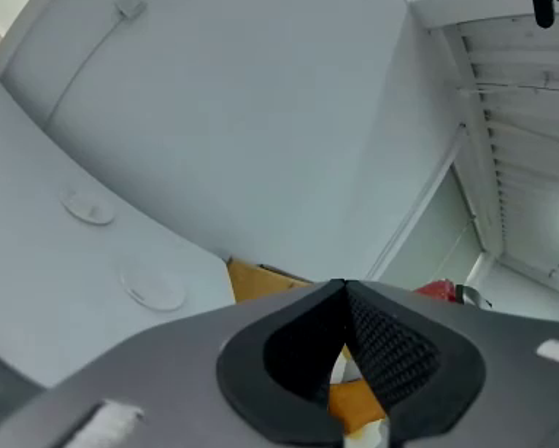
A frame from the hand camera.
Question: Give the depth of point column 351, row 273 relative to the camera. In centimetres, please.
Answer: 147.9 cm

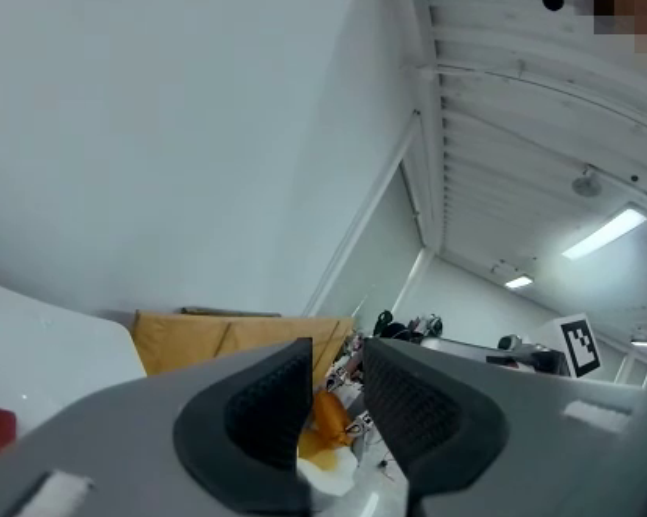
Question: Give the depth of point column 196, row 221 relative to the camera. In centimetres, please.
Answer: 75.2 cm

